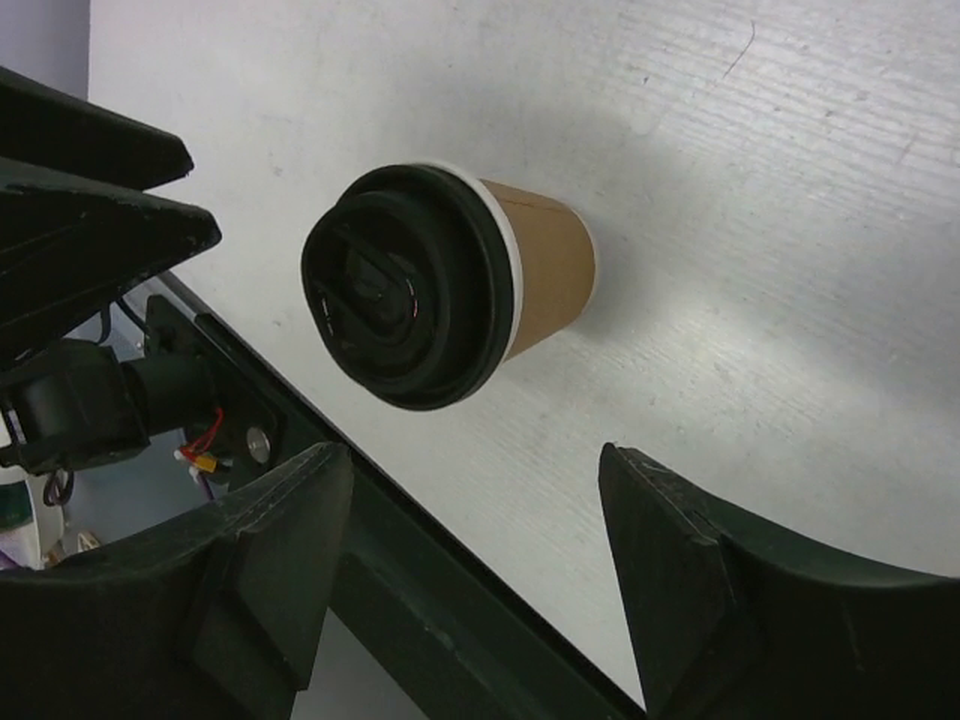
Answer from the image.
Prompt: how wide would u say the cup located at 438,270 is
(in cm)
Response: Roughly 10.6cm

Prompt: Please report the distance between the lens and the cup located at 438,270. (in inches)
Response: Roughly 7.3in

